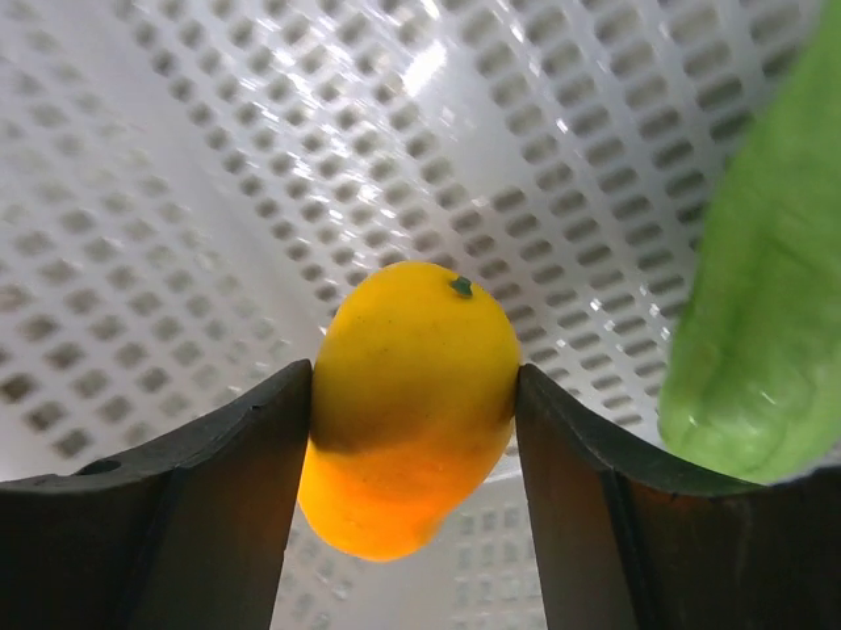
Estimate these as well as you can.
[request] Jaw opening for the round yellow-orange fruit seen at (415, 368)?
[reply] 56 millimeters
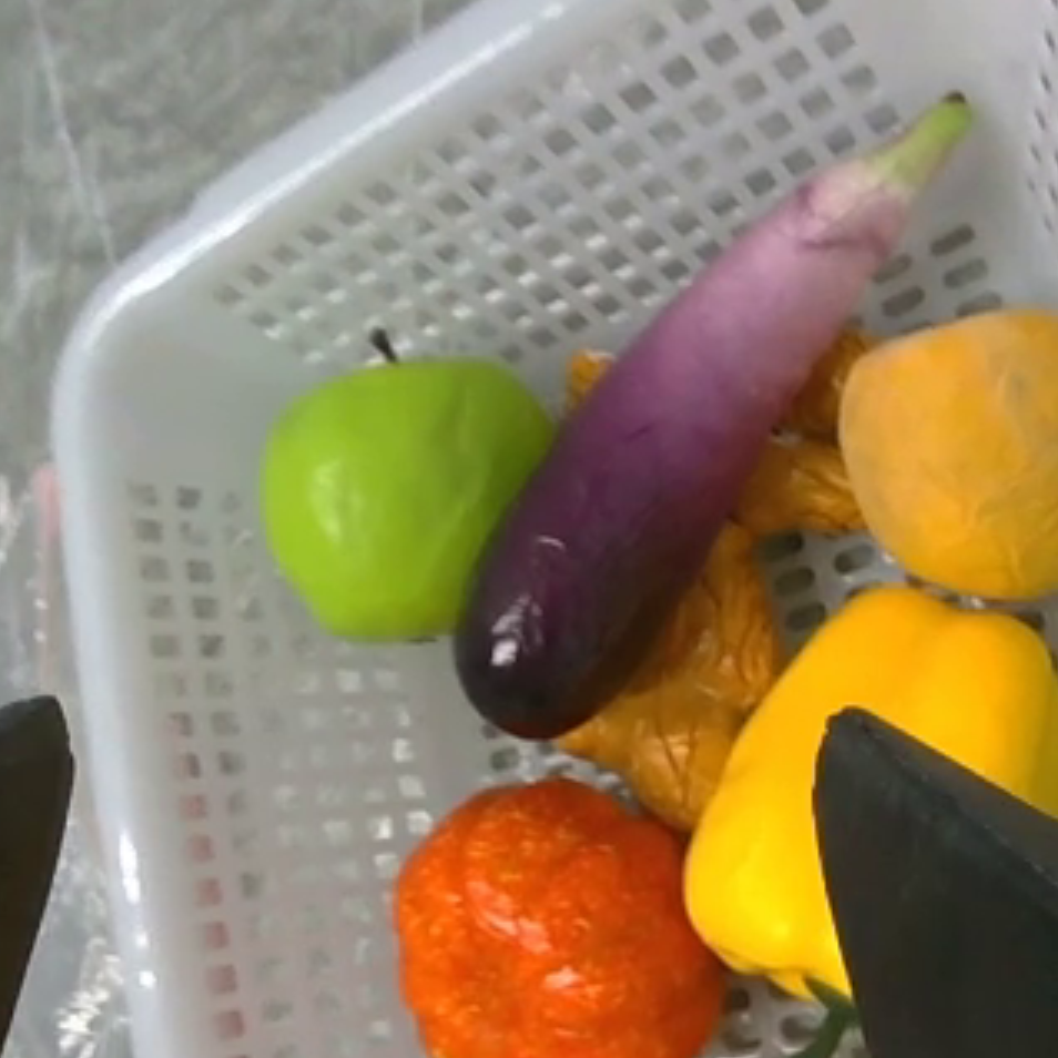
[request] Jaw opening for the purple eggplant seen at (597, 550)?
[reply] 36 millimeters
